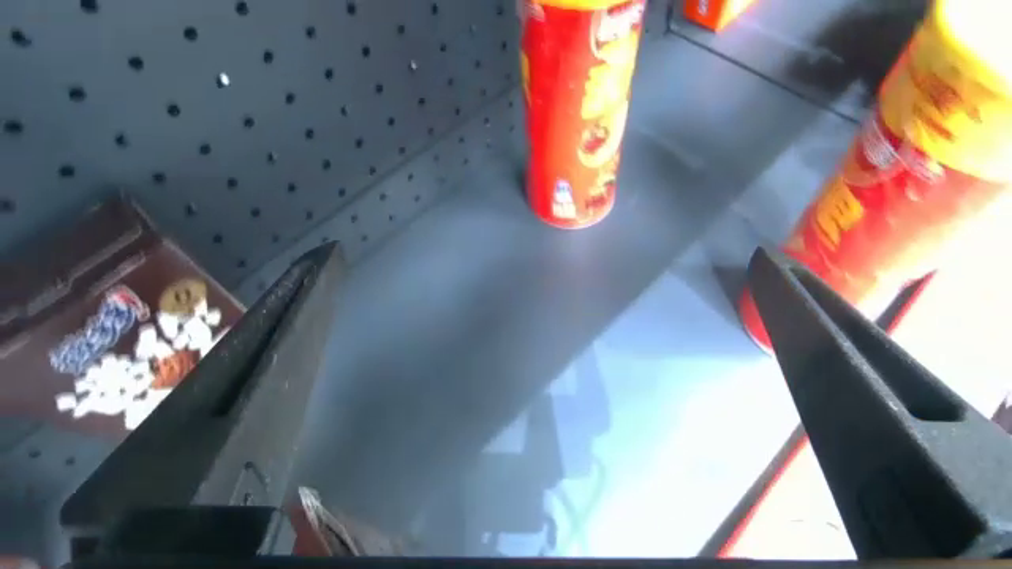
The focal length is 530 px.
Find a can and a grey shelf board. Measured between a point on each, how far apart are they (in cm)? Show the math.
Can: at (581, 32), depth ≈ 25.3 cm
Grey shelf board: at (554, 418), depth ≈ 32.1 cm
Gap across the image ≈ 20.3 cm
Depth gap = 32.1 - 25.3 = 6.8 cm
Total distance = sqrt(gap across the image^2 + depth gap^2) = sqrt(20.3^2 + 6.8^2) = 21.4 cm
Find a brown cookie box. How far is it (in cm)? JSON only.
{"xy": [111, 252], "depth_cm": 21.5}
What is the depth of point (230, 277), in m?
0.32
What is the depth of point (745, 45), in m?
0.49
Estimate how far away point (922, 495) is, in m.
0.07
